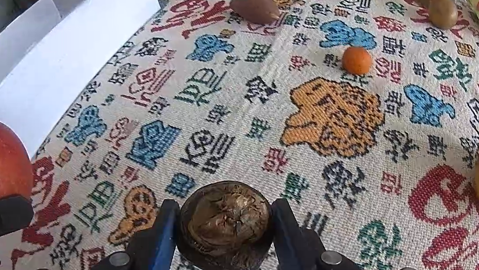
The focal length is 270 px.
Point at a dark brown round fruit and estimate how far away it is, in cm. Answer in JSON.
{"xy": [225, 233], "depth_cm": 9.5}
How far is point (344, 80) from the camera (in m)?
0.252
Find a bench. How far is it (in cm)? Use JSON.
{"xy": [308, 187], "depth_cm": 19.5}
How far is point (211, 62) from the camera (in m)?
0.313
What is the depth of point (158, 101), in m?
0.290
